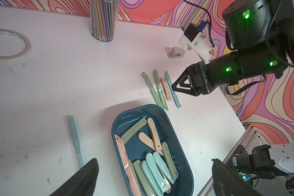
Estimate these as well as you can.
The remaining forward travel before the fingers are even with the lone blue knife at (75, 138) is 134 mm.
For the fingers to line up with the lone blue knife at (75, 138), the hand should shift 179 mm to the left.
